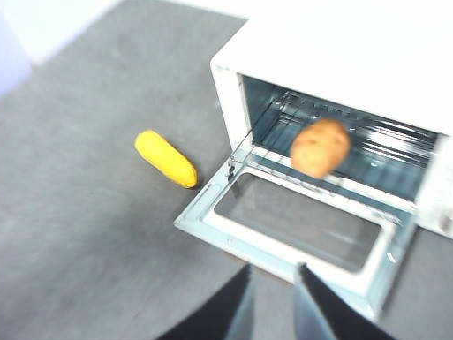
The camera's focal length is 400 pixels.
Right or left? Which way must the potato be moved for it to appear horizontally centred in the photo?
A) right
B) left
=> B
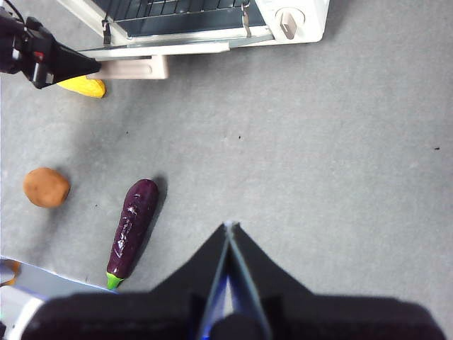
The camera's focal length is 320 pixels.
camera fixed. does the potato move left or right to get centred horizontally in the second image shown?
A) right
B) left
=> A
